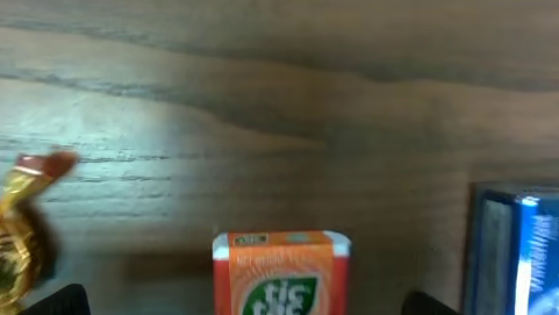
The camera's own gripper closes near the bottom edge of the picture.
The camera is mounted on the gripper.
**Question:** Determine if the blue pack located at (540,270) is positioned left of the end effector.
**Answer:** No

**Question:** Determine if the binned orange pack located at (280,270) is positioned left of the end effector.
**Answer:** No

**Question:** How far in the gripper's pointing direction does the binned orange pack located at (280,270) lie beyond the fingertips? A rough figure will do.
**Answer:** 1 cm or so.

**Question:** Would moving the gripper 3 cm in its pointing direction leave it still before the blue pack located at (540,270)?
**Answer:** No

